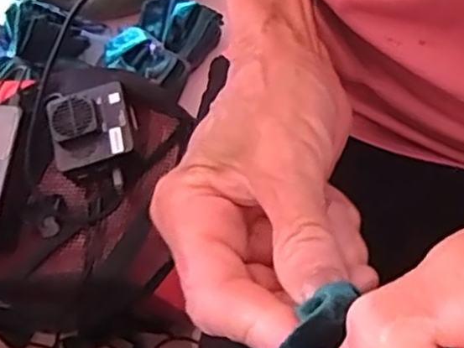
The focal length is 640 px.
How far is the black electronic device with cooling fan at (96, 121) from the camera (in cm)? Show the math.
Opposite edges: (51, 139), (132, 116)
Actual size: about 8.1 cm
Size in pixels = sqrt((132 - 51)^2 + (139 - 116)^2) = 84 px
Distance = focal length * actual size / size in pixels = 640 * 8.1 / 84 = 61.7 cm
